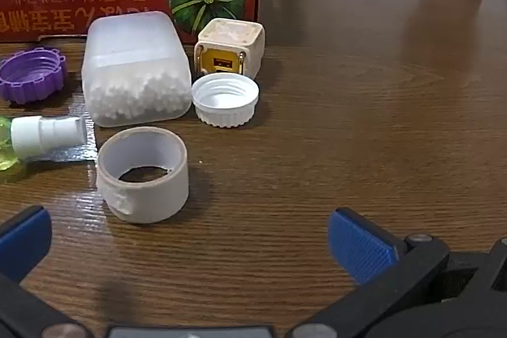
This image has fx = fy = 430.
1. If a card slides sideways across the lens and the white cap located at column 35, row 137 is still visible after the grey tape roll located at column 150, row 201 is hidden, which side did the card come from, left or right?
right
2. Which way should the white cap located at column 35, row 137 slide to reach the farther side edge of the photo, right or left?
right
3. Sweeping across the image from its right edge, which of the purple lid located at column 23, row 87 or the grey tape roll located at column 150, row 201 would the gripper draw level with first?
the grey tape roll
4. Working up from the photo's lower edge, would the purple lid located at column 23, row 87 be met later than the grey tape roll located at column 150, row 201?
yes
